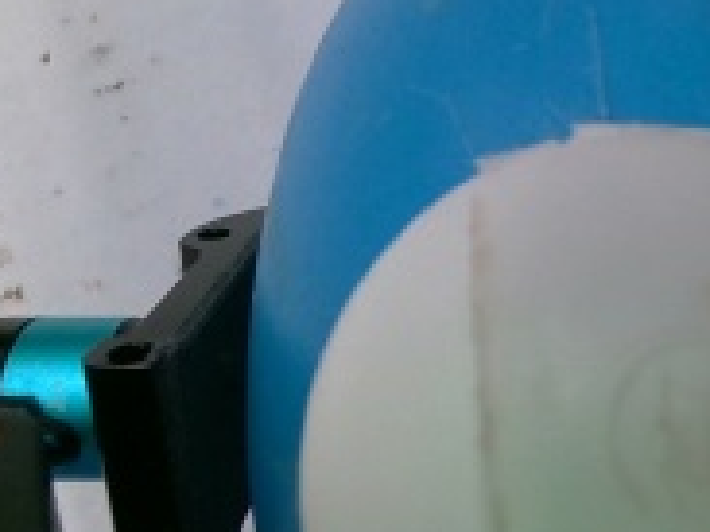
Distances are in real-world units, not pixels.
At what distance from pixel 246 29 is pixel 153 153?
0.139 ft

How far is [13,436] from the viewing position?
7.6cm

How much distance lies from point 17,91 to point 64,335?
17.2 cm

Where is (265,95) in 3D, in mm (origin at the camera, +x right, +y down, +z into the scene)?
(-23, -47, 236)

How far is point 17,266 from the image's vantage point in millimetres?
241

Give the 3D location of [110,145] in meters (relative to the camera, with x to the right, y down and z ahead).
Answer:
(-0.065, -0.033, 0.240)

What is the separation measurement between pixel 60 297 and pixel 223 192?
51 mm

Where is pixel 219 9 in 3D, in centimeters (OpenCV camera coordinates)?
(-3.6, -7.1, 23.9)

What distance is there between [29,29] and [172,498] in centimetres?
19.4

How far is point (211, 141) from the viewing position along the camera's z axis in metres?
0.237

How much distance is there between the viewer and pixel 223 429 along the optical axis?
9.5 centimetres

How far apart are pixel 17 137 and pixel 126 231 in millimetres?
39

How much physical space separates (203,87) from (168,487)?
0.169 m

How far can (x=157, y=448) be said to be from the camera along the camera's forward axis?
0.085 m

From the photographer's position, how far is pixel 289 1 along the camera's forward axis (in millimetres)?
237

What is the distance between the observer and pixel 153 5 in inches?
9.51

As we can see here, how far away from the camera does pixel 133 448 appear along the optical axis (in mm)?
86

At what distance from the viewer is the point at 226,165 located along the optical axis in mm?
236
